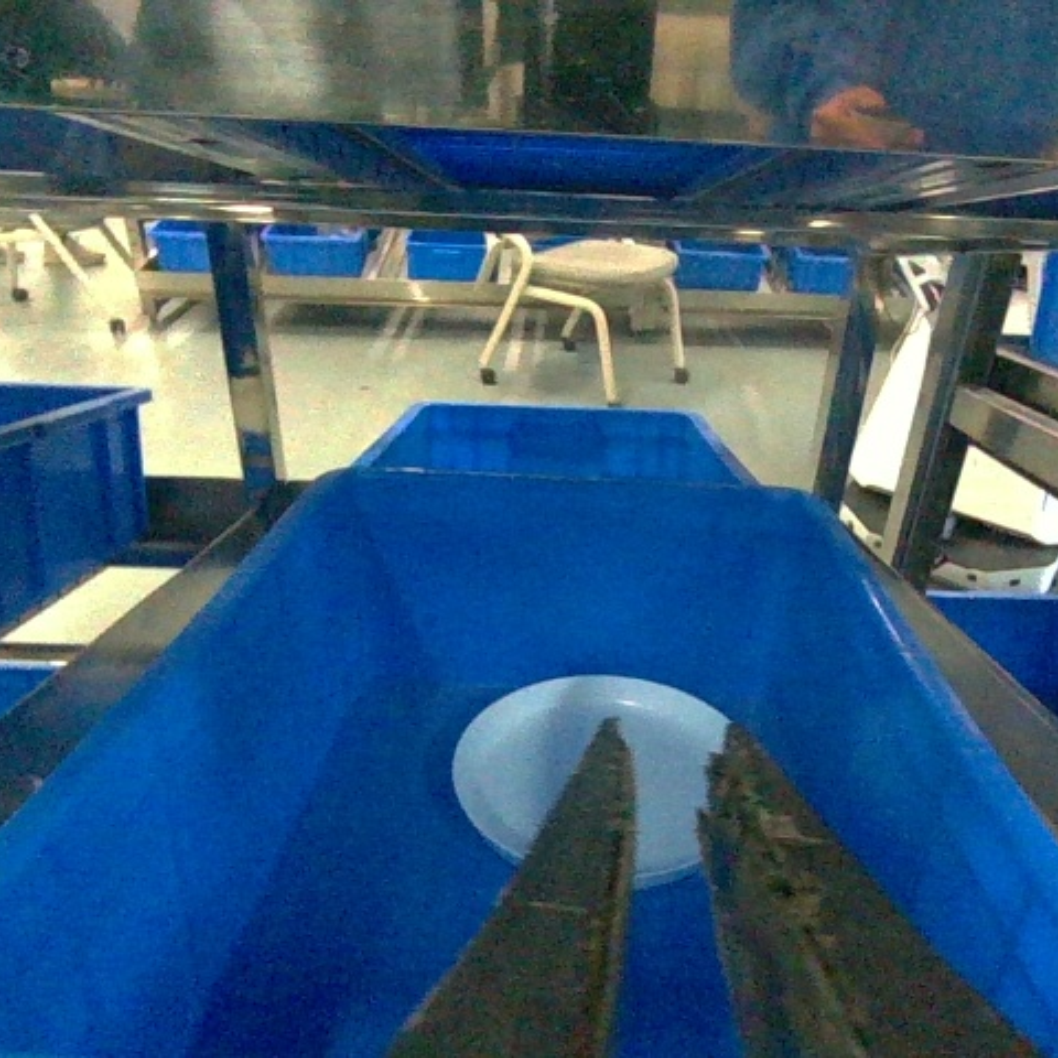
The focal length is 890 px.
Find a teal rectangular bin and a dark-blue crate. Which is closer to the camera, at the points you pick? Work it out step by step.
Teal rectangular bin: pixel (252, 871), depth ≈ 44.1 cm
Dark-blue crate: pixel (488, 439), depth ≈ 103.6 cm
Comparison: 44.1 < 103.6
Closer to the camera: teal rectangular bin
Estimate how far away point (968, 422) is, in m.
0.939
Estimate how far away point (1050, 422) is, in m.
0.822
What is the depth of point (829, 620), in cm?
51.0
